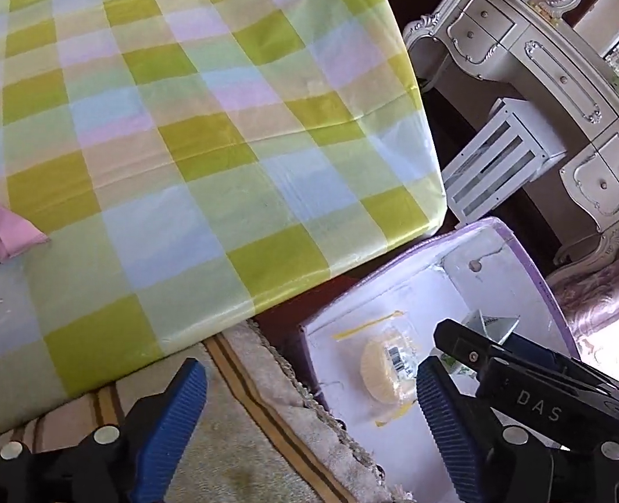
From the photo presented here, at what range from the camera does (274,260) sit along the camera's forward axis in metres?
0.214

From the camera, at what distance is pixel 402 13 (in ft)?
4.337

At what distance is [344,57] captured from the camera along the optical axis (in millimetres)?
305

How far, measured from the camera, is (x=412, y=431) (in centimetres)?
32.8

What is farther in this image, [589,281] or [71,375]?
[589,281]

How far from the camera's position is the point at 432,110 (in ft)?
5.811

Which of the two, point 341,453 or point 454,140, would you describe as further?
point 454,140

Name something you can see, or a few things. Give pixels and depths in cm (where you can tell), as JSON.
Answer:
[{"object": "striped rug", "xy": [252, 496], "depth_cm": 10.9}, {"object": "clear-wrapped round cake", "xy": [386, 368]}, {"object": "checked tabletop", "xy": [194, 89], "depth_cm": 26.2}]

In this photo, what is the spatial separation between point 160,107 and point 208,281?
0.146 metres

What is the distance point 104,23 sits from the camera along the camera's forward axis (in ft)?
0.870

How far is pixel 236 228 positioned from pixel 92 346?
0.108 m

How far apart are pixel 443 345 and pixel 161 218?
180mm

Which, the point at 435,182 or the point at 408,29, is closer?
the point at 435,182

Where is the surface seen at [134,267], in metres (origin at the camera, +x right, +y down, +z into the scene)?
(-0.095, 0.008, 0.178)

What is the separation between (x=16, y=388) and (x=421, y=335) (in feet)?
1.302

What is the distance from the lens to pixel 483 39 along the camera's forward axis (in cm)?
105.6

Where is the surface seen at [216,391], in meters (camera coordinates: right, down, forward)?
(-0.043, 0.065, 0.153)

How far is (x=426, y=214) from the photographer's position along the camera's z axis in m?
0.293
